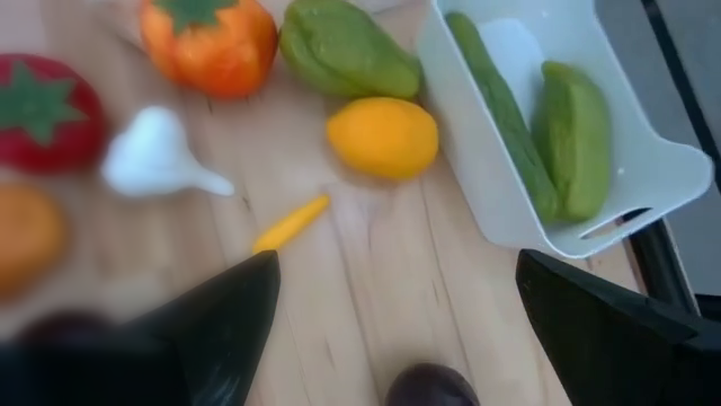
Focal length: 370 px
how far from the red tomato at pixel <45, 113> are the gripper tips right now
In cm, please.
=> 21.2 centimetres.
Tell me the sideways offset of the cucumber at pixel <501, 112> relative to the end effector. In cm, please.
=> 8.6 centimetres to the right.
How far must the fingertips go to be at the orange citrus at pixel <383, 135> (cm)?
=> 14.3 centimetres.
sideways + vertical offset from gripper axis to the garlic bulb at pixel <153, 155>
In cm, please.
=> 13.3 centimetres to the left, 1.0 centimetres up.
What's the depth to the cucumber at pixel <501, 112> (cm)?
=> 25.8 centimetres.
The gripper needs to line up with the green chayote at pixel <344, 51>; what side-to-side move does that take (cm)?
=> 2.4 centimetres to the left.
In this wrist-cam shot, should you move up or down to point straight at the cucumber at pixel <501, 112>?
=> Up.
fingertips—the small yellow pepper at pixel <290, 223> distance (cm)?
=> 15.8 centimetres.
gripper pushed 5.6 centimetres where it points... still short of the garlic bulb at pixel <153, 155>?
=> Yes.
